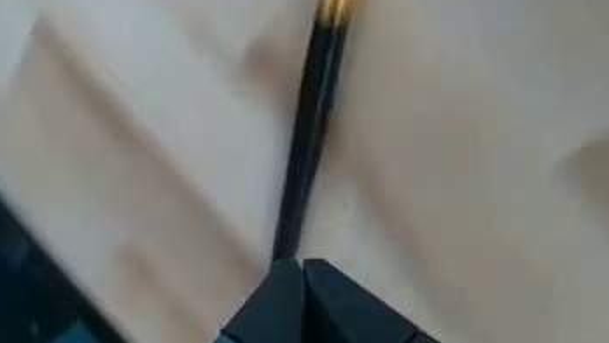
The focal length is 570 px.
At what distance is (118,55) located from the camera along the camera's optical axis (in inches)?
6.59

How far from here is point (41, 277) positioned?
23.9 centimetres

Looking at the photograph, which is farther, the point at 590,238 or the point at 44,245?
the point at 44,245

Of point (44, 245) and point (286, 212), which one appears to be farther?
point (44, 245)

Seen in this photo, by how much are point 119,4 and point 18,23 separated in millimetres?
49

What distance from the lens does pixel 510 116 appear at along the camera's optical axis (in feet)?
0.404

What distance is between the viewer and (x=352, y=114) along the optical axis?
14.0 centimetres

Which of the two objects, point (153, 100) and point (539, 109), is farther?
point (153, 100)

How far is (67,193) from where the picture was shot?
212mm

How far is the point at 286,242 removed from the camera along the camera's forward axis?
6.60 inches

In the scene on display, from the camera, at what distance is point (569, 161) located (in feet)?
0.400

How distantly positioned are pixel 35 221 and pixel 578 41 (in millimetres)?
211

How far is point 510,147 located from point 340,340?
0.233 ft

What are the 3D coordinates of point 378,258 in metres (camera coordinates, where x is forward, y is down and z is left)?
(0.157, 0.024, -0.020)

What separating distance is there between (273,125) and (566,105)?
70 millimetres

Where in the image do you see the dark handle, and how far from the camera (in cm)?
[308,130], 14.6 cm

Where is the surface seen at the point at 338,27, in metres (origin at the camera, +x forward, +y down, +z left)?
(0.131, -0.033, -0.007)

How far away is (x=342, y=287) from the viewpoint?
0.090 meters
